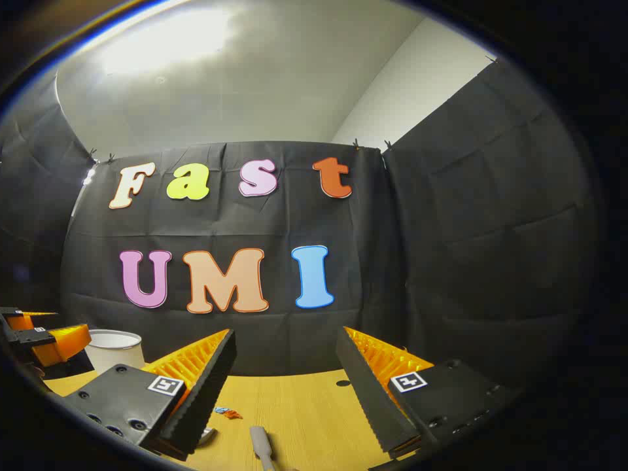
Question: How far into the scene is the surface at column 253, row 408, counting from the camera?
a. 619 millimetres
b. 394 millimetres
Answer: b

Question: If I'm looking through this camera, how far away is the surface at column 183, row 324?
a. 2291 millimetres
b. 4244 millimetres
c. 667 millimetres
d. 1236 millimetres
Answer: c

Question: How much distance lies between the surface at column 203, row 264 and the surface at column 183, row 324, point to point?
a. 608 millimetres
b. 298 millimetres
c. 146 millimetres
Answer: b

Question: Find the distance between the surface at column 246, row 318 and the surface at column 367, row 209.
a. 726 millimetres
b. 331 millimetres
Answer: a

